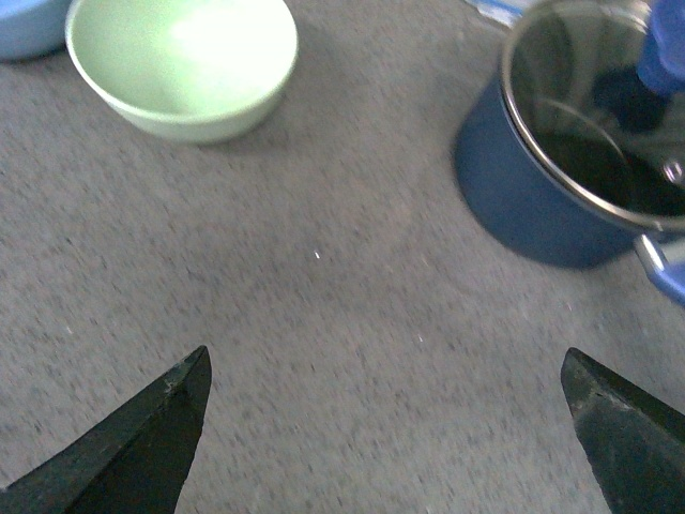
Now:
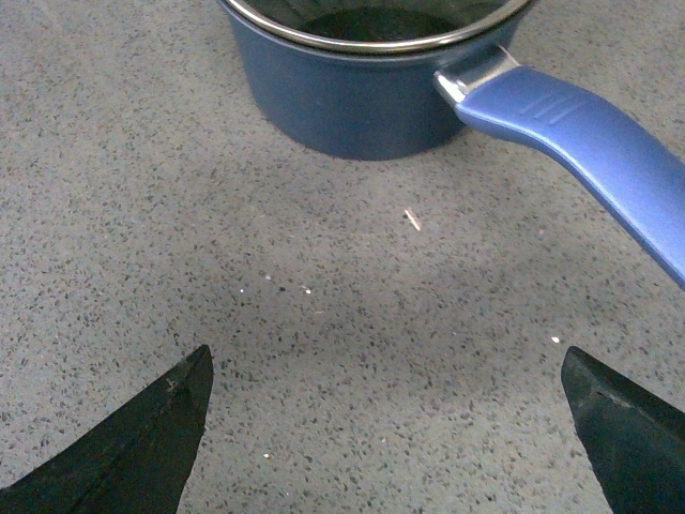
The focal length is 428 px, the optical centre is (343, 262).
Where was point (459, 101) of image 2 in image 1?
[661, 268]
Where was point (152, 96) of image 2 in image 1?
[367, 140]
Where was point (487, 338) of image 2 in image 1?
hidden
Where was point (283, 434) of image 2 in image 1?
[433, 465]
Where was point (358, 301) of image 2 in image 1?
[505, 375]
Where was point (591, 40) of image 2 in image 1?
out of view
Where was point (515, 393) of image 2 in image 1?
hidden
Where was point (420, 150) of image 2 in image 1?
[575, 267]
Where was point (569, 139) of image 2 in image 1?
out of view
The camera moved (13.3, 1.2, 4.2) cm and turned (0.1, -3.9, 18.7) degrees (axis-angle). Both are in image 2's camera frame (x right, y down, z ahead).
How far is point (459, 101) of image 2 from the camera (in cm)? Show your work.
In image 1: (661, 268)
Lens distortion: small
Without the rotation = (661, 268) rotated by (-0.1, 3.9, -18.7) degrees = (692, 156)
Parallax in x = 692 - 459 = 233 px
Pixels from centre = 692 - 343 = 349 px
Depth = (focal length * move right - pixels from centre * move ahead) / parallax = (428 * 13.3 - 349 * 4.2) / 233 = (5692.4 - 1465.8) / 233 = 4226.6 / 233 = 18.1 cm
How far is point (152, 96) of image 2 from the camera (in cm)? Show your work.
In image 1: (367, 140)
Lens distortion: small
Without the rotation = (367, 140) rotated by (-0.1, 3.9, -18.7) degrees = (355, 134)
Parallax in x = 355 - 152 = 203 px
Pixels from centre = 355 - 343 = 12 px
Depth = (focal length * move right - pixels from centre * move ahead) / parallax = (428 * 13.3 - 12 * 4.2) / 203 = (5692.4 - 50.4) / 203 = 5642 / 203 = 27.8 cm
